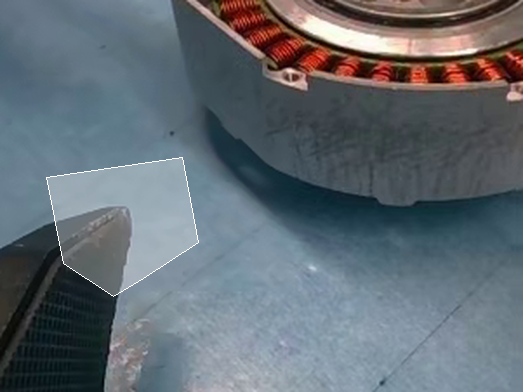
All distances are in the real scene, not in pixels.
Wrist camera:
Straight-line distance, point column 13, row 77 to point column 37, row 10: 1.1 inches.
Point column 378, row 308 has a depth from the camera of 4.7 inches.
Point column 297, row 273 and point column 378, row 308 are 0.6 inches apart.
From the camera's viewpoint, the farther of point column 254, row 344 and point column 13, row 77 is point column 13, row 77.
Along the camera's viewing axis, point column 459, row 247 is 4.9 inches out.
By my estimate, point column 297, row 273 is 4.9 inches from the camera.
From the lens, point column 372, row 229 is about 5.1 inches away.
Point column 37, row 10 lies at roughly 7.4 inches from the camera.
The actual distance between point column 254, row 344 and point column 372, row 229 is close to 1.2 inches.
